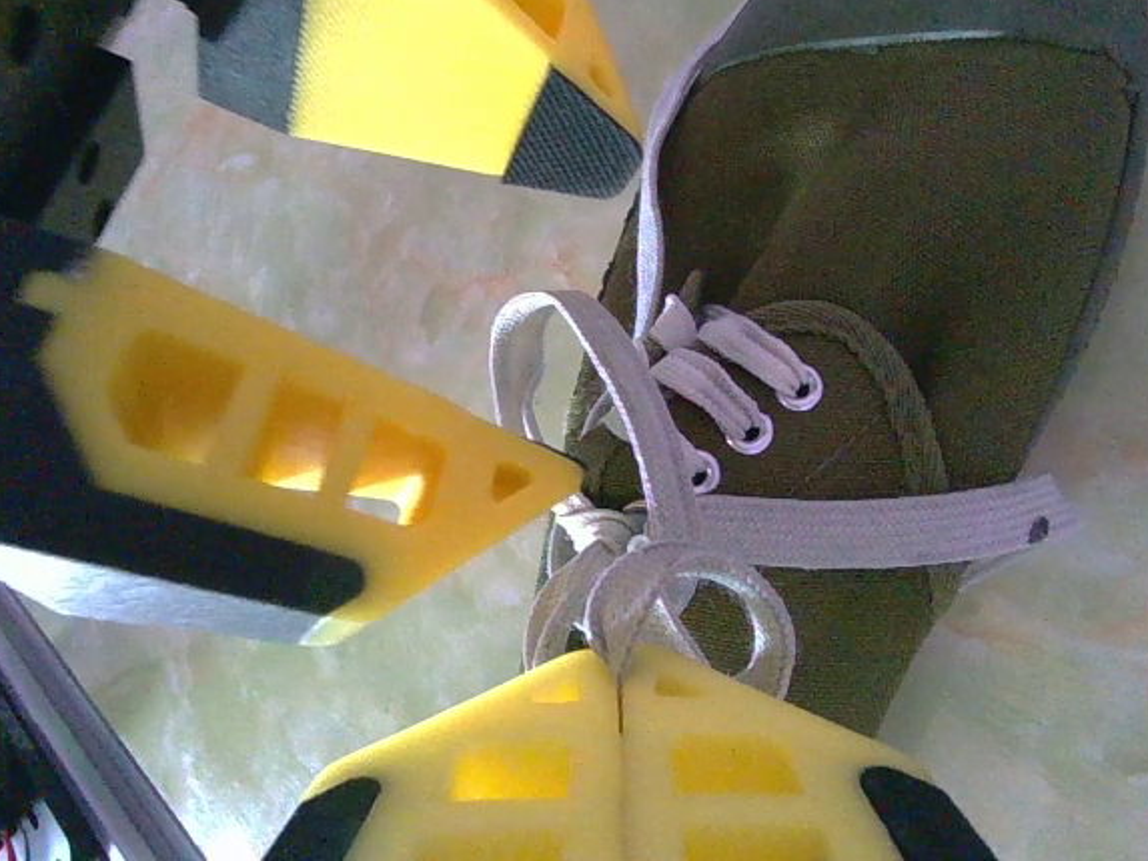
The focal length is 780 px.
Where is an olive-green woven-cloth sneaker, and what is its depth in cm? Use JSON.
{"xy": [894, 165], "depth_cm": 14.1}
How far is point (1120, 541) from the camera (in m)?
0.151
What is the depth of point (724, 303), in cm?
15.4
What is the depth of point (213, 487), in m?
0.069
